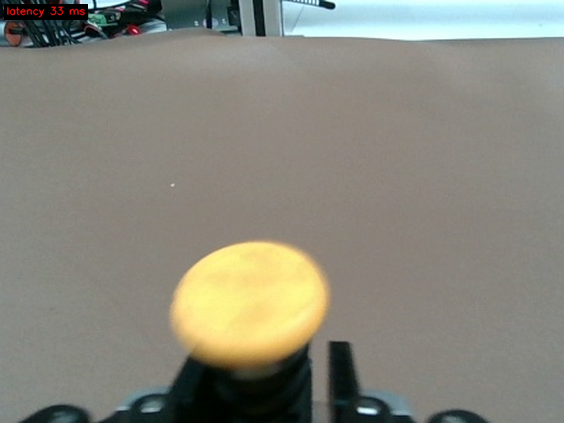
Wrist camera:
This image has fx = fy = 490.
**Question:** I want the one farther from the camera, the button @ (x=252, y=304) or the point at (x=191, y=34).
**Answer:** point at (x=191, y=34)

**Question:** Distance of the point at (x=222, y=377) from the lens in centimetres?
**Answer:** 11.8

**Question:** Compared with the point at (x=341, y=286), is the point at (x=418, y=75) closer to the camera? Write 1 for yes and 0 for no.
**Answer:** 0

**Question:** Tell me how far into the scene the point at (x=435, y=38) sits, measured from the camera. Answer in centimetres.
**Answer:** 54.5

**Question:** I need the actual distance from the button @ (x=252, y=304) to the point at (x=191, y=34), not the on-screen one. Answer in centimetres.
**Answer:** 52.2

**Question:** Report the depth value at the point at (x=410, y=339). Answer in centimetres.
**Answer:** 19.9

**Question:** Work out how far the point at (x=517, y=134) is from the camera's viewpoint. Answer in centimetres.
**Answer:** 33.1

